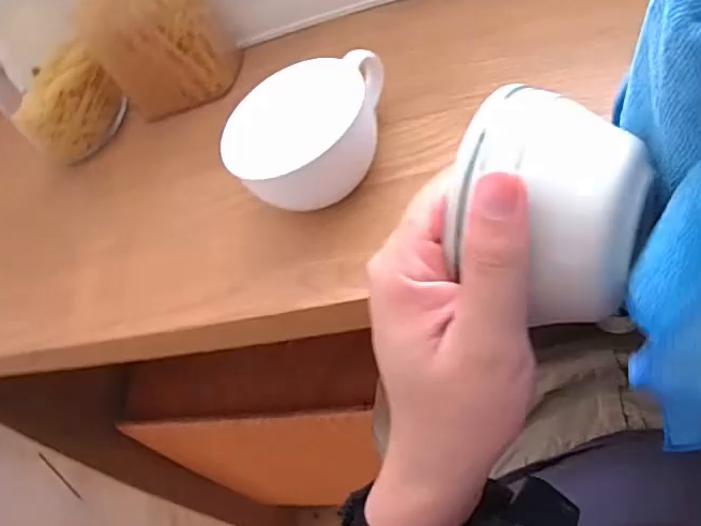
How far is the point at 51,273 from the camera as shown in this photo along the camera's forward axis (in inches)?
21.01

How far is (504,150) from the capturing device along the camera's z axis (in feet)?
0.737

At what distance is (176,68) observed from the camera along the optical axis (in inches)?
21.52

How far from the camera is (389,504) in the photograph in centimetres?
26.2

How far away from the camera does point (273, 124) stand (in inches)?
16.36

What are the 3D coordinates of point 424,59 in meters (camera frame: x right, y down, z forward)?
(0.054, -0.156, 0.487)

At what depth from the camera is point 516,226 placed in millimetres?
214

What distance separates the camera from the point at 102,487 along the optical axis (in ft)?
5.034

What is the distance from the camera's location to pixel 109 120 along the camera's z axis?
0.615 m

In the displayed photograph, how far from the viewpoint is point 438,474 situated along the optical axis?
0.797ft
